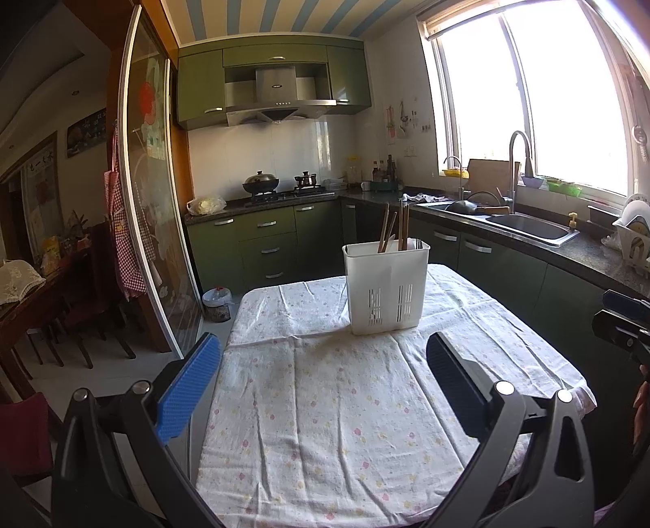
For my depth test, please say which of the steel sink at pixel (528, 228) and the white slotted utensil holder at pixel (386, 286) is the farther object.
the steel sink

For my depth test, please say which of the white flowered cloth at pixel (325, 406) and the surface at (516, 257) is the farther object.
the surface at (516, 257)

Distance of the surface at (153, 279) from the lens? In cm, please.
102.6 centimeters

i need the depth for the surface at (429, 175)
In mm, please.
1710 millimeters

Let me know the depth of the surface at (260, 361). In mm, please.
402 millimeters

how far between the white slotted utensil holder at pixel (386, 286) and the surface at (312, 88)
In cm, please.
254.0 centimeters

